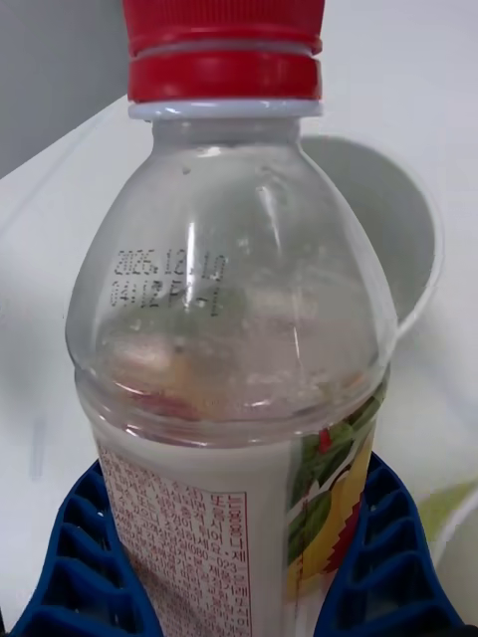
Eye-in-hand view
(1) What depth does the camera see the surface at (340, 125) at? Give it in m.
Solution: 0.588 metres
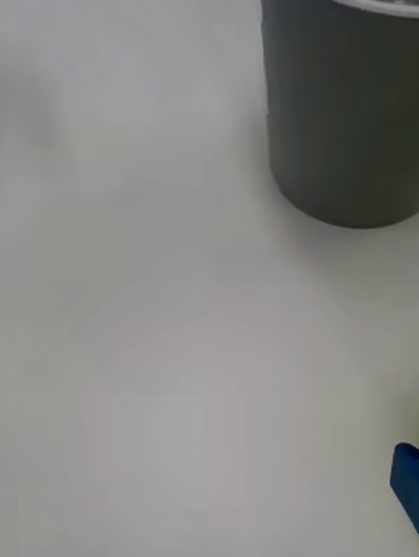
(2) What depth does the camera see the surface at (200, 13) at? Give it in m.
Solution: 0.669 metres
